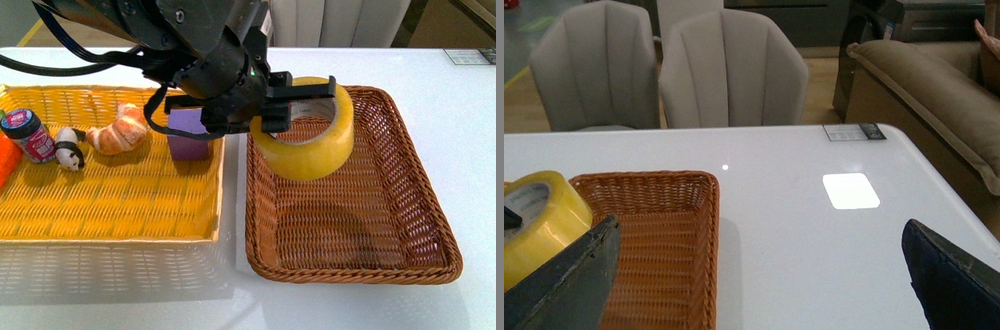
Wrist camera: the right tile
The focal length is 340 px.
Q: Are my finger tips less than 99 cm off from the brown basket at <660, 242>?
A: yes
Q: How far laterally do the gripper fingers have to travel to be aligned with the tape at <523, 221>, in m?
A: left 0.216 m
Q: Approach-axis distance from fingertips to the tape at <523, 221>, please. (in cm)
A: 17.9 cm
